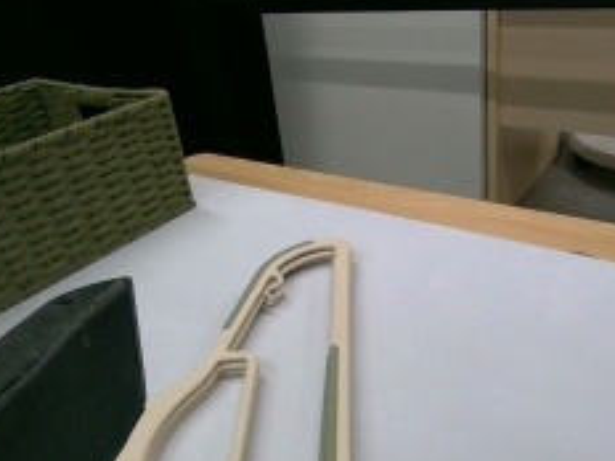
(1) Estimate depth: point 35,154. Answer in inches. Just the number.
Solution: 19.2
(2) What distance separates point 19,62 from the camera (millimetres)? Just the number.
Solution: 1122
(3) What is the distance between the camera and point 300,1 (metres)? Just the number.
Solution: 1.371
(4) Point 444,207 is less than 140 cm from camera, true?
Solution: Yes.
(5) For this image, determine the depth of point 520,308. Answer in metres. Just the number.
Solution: 0.380
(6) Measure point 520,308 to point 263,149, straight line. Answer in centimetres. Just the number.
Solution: 142.7
